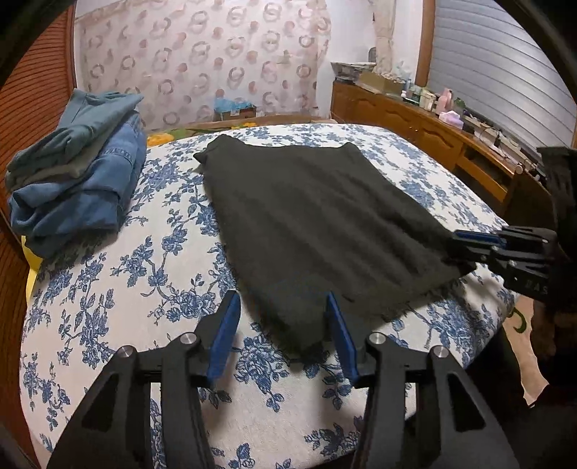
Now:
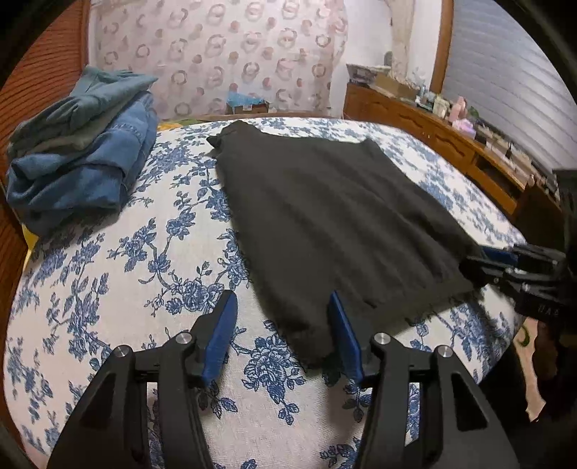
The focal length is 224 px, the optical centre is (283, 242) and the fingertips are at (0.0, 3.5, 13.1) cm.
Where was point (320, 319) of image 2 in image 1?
[305, 320]
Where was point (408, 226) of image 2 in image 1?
[384, 227]
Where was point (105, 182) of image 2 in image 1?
[102, 206]
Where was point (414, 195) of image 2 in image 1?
[392, 196]
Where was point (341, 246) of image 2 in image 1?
[317, 253]
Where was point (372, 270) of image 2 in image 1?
[348, 269]
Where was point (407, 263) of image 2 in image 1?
[382, 264]
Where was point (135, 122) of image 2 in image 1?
[125, 145]
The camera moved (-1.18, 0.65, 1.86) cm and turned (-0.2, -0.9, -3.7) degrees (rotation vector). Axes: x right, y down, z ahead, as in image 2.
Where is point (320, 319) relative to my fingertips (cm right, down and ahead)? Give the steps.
Same point in image 1: (305, 320)
Lens distortion: too large to triangulate
Estimated depth ≈ 11.6 cm
Right of the camera ≈ 2.0 cm
Down from the camera ≈ 4.2 cm
Offset = (right, down, depth) - fingertips = (2.0, 4.2, 11.6) - (0.0, 3.5, 13.1) = (2.0, 0.7, -1.5) cm
Would the fingertips close on that exact spot? maybe
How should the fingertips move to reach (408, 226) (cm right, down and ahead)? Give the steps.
Same point in image 1: (384, 227)
Lens distortion: too large to triangulate
Estimated depth ≈ 17.3 cm
Right of the camera ≈ 10.9 cm
Down from the camera ≈ -1.4 cm
Offset = (right, down, depth) - fingertips = (10.9, -1.4, 17.3) - (0.0, 3.5, 13.1) = (10.9, -4.9, 4.2) cm
Would the fingertips close on that exact spot? no
